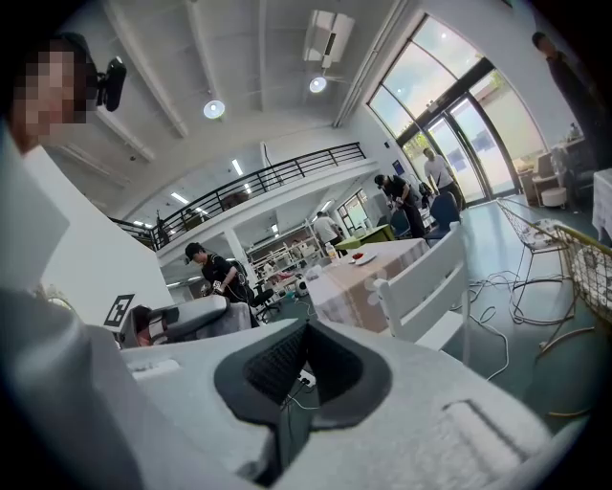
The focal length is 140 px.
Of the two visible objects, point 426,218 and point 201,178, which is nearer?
point 426,218

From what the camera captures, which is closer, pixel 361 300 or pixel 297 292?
pixel 361 300

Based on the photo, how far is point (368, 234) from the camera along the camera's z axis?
2116 mm

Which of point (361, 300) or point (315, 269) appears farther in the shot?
point (315, 269)

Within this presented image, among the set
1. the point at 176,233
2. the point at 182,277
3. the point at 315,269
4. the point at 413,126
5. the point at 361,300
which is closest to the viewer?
the point at 361,300

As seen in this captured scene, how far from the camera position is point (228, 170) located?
4112 mm

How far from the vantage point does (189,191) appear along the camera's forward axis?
3.86 meters

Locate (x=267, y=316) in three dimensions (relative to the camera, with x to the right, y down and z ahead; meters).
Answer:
(-0.904, 1.592, 2.953)

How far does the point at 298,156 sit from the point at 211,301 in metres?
5.09

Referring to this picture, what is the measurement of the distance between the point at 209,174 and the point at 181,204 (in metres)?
1.39

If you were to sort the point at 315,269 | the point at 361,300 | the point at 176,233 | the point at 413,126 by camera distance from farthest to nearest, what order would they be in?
the point at 176,233 → the point at 413,126 → the point at 315,269 → the point at 361,300

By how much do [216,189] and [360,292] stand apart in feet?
15.60

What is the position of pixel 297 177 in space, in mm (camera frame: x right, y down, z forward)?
(-309, -2053, 4170)

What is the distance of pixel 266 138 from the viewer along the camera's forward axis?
4113 millimetres

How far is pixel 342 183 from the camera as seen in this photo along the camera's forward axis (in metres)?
4.82

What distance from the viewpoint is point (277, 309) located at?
9.548 ft

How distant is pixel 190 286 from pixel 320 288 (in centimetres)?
647.3

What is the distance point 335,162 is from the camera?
4.42 meters

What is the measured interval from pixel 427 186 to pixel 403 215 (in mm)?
1808

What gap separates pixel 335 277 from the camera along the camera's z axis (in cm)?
87.0

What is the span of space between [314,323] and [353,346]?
3.6 cm

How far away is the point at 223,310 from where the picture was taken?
0.15 meters

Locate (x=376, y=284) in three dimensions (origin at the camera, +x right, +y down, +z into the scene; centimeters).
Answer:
(14.6, 8.6, 28.6)
